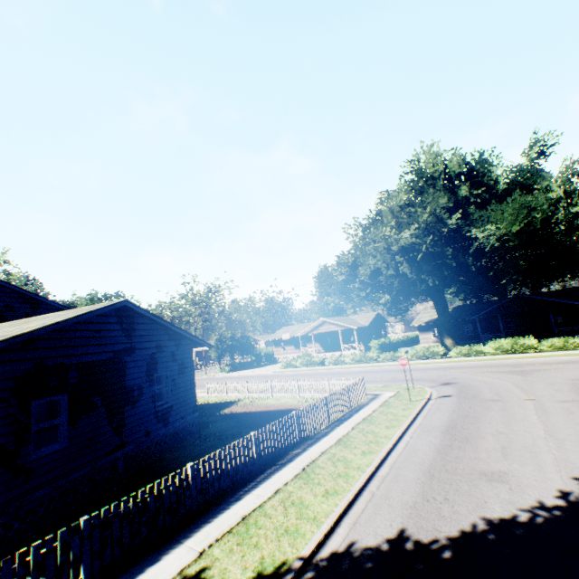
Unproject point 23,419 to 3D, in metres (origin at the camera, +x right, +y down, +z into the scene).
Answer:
(-7.46, 3.63, 8.10)

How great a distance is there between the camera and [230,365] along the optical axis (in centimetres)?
4819

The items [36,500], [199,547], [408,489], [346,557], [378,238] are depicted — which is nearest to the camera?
[346,557]

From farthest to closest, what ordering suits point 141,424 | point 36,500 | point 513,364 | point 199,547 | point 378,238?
point 378,238, point 513,364, point 141,424, point 36,500, point 199,547

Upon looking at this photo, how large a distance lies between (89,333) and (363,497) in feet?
33.9

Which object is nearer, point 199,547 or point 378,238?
point 199,547

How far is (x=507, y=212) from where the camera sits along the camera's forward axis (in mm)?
24641

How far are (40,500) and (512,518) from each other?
11980mm

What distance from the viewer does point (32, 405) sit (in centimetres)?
835

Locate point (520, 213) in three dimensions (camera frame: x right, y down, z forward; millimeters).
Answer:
(19200, -6275, 24047)

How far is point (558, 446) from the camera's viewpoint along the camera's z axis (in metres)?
8.72

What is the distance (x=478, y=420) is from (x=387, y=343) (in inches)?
1290

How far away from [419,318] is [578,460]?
1773 inches

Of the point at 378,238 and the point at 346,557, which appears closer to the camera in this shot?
the point at 346,557

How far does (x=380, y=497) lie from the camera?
742 centimetres

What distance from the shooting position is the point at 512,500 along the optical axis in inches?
258

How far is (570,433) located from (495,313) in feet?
109

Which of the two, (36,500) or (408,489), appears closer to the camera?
(408,489)

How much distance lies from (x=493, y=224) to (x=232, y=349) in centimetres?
4098

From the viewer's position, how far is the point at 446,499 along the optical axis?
6.93 meters

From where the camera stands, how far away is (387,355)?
33.1 meters

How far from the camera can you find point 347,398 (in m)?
15.8

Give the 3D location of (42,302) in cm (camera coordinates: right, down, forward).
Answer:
(-1579, 84, 1847)
